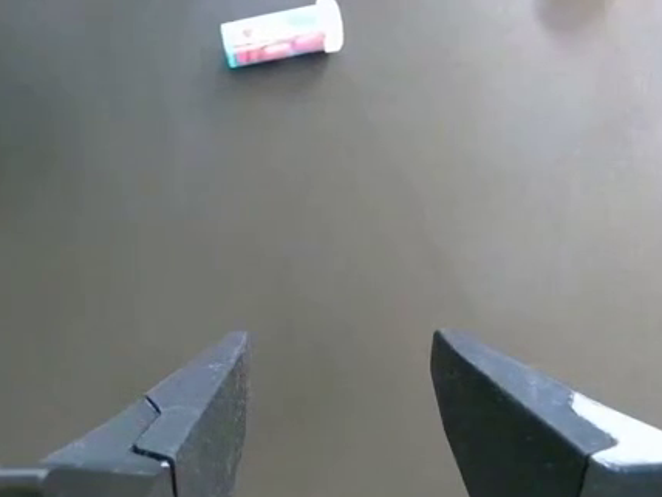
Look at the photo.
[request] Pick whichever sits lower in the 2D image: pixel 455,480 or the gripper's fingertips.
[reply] In the 2D image, pixel 455,480 appears lower than the gripper's fingertips.
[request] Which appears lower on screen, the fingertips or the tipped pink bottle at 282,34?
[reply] In the frame, the fingertips appear lower than the tipped pink bottle at 282,34.
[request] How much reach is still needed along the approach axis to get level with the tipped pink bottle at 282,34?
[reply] 19.7 cm from the fingertips.
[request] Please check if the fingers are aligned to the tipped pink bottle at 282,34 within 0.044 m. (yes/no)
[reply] No
